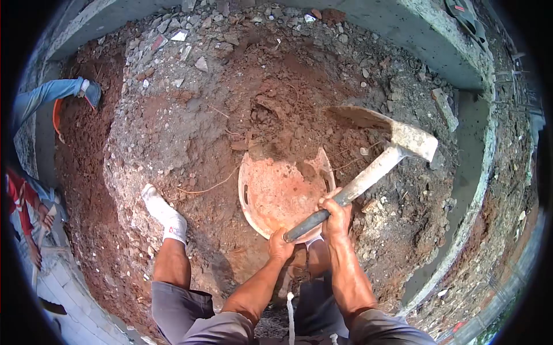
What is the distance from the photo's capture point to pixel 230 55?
481 mm

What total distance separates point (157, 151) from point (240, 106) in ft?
1.112

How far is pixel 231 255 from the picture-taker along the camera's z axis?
785mm

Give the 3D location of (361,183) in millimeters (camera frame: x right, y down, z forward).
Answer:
(159, 23, 316)

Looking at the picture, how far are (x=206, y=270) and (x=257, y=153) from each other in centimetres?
59.8

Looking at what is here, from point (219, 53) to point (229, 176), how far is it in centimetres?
46.3

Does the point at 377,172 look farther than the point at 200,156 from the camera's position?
No

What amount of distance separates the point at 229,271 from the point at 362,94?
3.079 feet

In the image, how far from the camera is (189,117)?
19.35 inches

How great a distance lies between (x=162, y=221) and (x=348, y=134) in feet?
2.523

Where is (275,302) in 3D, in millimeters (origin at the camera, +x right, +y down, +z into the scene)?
(-17, 588, 639)

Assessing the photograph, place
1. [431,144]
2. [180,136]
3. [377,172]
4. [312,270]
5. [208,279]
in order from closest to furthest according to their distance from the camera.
[431,144] < [377,172] < [180,136] < [312,270] < [208,279]

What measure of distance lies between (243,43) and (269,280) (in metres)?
0.698

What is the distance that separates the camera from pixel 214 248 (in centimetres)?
74.7

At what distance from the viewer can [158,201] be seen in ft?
1.648

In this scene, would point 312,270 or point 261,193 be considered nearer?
point 312,270

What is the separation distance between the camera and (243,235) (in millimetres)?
849

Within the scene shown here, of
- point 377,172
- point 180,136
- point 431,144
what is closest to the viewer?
point 431,144

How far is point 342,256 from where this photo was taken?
1.114 ft

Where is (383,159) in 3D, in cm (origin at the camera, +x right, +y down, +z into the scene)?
(18.5, -2.2, 27.5)

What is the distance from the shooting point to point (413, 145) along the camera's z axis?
21.5 centimetres

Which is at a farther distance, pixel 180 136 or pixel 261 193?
pixel 261 193

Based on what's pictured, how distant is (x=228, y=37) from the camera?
39.6 centimetres
